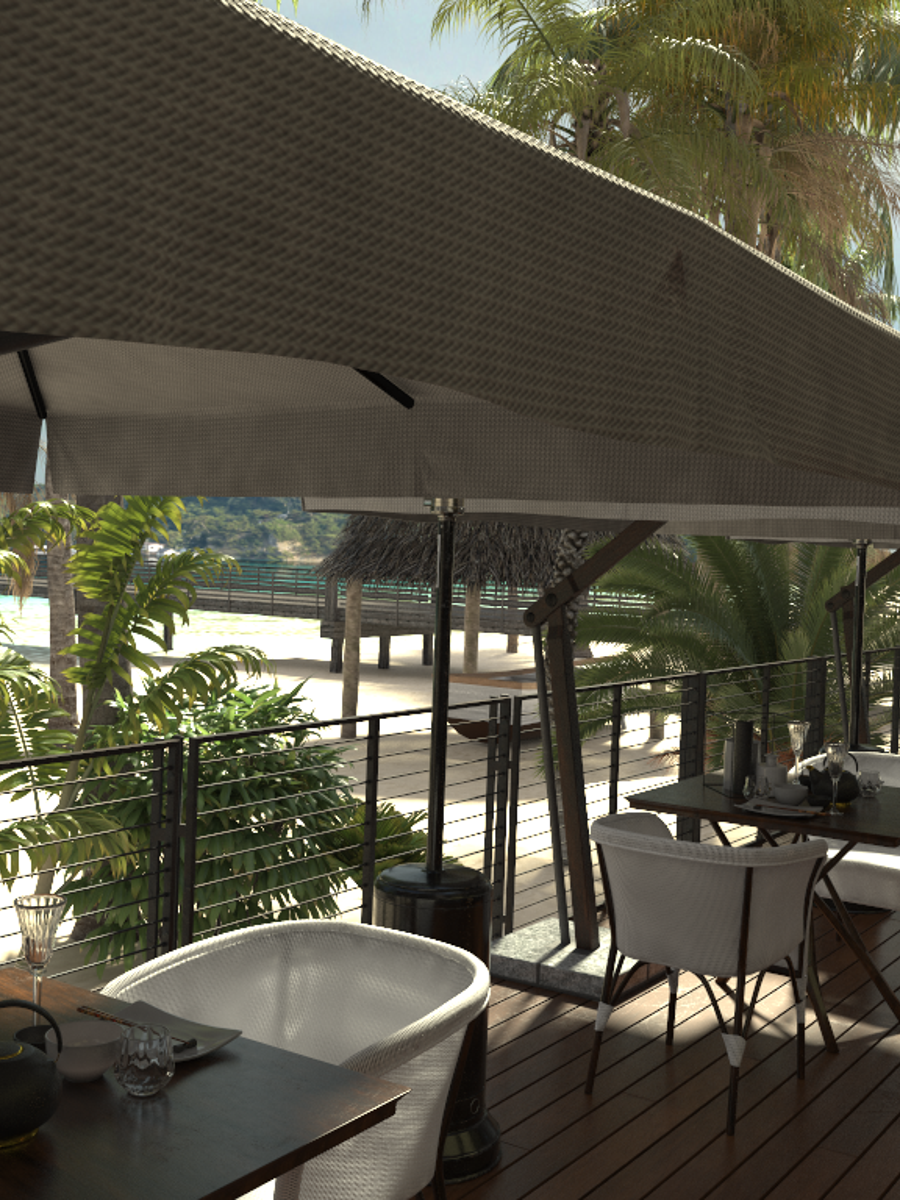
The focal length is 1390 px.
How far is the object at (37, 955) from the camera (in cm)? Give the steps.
Edge pixels: (20, 896), (38, 1002)
True size ≈ 17.1 cm
Size in the image = sqrt((38 - 20)^2 + (1002 - 896)^2) = 108 px
Distance = focal length * true size / size in the image = 1390 * 17.1 / 108 = 220.1 cm
